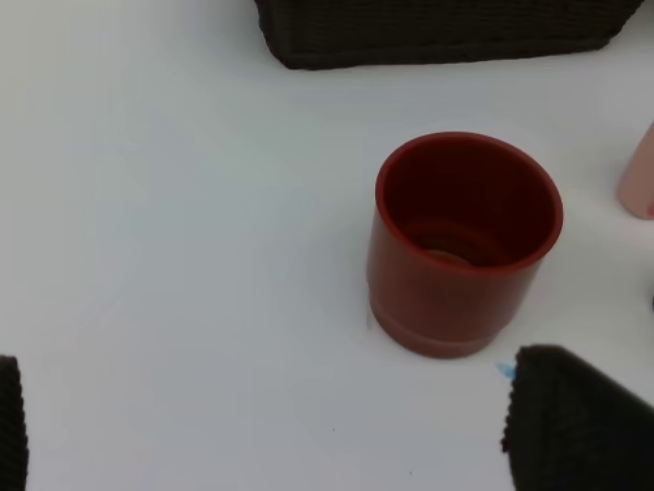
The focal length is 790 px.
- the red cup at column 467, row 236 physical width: 8 centimeters
